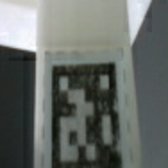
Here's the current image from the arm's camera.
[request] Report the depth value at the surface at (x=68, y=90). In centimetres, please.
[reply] Around 7.5 centimetres.
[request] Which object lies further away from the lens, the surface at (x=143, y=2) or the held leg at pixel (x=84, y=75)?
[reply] The surface at (x=143, y=2).
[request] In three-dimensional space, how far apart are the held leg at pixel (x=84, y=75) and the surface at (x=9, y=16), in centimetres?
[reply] Around 8.2 centimetres.
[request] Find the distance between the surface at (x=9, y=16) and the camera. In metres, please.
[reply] Around 0.146 metres.
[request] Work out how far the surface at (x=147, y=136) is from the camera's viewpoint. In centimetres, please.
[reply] Around 28.4 centimetres.
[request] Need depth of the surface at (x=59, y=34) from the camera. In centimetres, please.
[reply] Around 7.9 centimetres.
